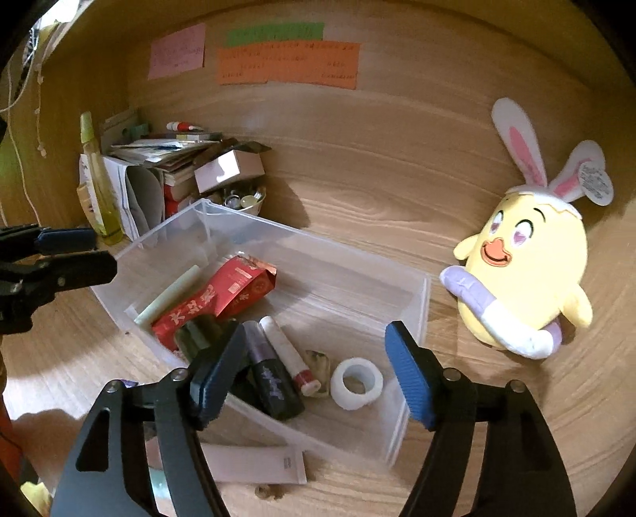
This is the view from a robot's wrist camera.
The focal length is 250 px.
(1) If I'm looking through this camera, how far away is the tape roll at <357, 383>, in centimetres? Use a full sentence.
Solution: The camera sees the tape roll at <357, 383> at a depth of 18.4 centimetres.
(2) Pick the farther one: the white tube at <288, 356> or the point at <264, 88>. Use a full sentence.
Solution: Checking the white tube at <288, 356> against the point at <264, 88>, the farther from the camera turns out to be the point at <264, 88>.
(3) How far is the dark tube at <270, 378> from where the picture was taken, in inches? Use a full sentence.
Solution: The camera is separated from the dark tube at <270, 378> by 6.4 inches.
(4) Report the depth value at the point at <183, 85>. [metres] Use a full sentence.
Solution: From where the picture was taken, the point at <183, 85> is about 0.287 metres away.
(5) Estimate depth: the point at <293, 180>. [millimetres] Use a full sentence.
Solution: Relative to the camera, the point at <293, 180> sits at a depth of 341 millimetres.
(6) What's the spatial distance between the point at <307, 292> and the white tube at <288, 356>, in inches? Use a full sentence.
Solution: The vector from the point at <307, 292> to the white tube at <288, 356> has a length of 3.8 inches.
